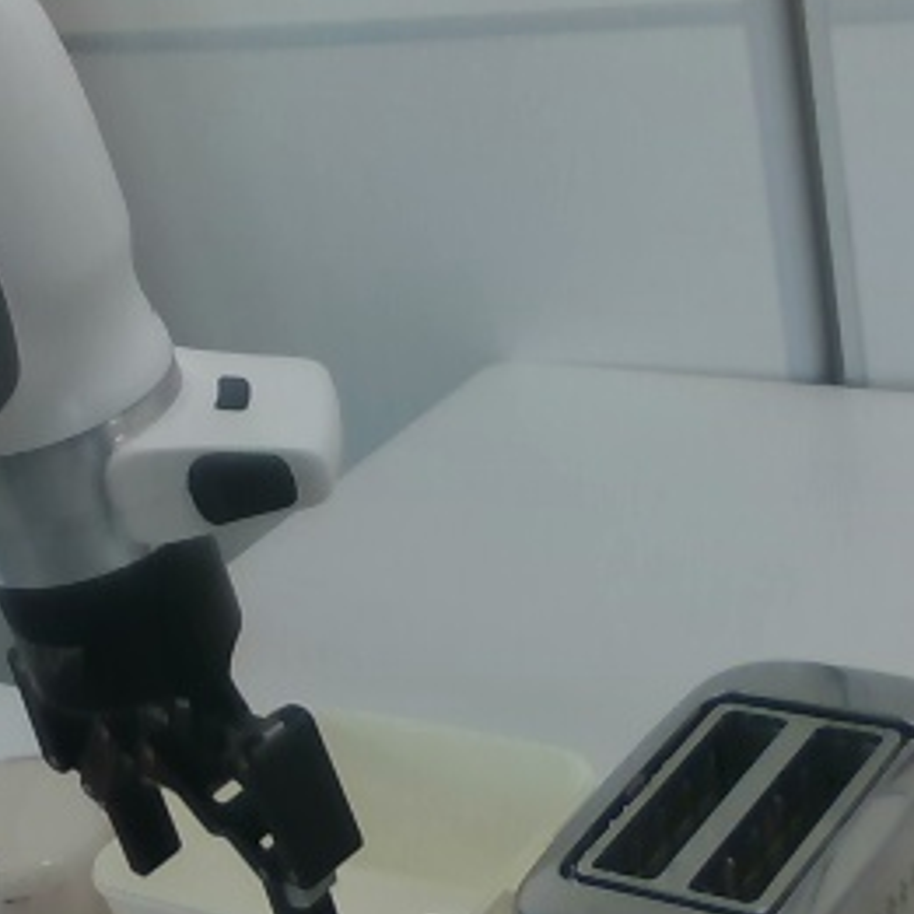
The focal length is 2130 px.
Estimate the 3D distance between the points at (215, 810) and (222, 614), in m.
0.07
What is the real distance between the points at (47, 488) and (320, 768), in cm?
13.2
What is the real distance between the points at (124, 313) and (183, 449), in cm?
4.4
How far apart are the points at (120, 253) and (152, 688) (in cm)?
14.0
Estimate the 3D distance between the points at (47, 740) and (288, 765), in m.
0.14
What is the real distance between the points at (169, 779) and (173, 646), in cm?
5.7
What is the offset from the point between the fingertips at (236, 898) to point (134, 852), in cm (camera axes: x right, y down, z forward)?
-4.0, -1.6, 1.7
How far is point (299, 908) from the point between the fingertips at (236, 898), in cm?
5.9
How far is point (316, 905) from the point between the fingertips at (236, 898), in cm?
6.1
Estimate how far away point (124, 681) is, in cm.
68.4
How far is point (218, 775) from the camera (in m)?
0.72
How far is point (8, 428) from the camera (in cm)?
62.1
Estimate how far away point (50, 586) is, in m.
0.69
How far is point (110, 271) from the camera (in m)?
0.62
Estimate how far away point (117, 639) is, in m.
0.67
